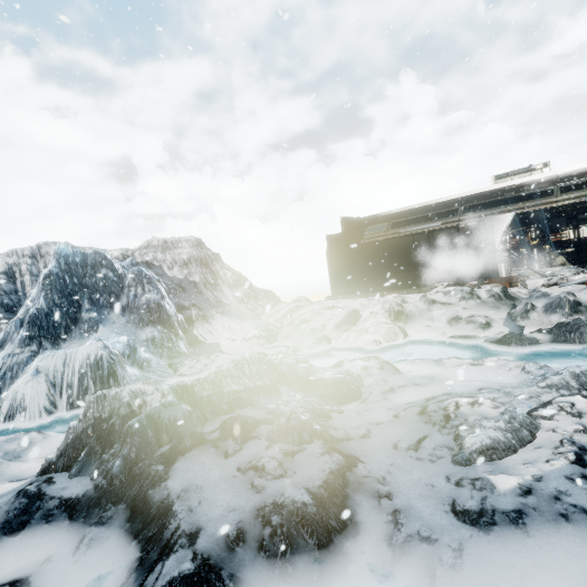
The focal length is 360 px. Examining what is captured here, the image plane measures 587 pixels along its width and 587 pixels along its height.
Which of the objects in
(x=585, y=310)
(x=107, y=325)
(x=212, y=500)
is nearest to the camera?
(x=212, y=500)

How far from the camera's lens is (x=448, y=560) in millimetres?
2995

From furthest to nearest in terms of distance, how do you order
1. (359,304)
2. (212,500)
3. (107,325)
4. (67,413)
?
1. (359,304)
2. (107,325)
3. (67,413)
4. (212,500)

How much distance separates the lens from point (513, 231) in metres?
21.7

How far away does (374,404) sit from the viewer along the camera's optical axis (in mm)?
6303

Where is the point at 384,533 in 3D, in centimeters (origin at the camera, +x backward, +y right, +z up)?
(-334, 83, -221)

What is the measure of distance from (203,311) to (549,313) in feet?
42.5

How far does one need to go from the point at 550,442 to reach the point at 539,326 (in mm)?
7397

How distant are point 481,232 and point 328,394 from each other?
12355 millimetres

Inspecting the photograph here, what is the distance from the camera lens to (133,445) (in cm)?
456

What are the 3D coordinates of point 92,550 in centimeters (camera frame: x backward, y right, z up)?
(-359, -204, -259)

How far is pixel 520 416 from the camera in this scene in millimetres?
4600

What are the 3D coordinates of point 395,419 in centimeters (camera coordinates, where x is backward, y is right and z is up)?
(-548, 153, -190)

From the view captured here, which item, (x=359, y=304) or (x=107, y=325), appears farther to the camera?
(x=359, y=304)

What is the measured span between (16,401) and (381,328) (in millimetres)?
10160

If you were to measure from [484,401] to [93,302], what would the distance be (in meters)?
13.8

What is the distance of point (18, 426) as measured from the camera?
315 inches

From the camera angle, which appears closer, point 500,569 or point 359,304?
point 500,569

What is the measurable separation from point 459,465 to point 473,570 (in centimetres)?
125

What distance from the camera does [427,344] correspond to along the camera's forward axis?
36.7 feet

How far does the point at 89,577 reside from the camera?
3.30 m

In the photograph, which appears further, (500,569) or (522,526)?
(522,526)

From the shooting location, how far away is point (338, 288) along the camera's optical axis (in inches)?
812
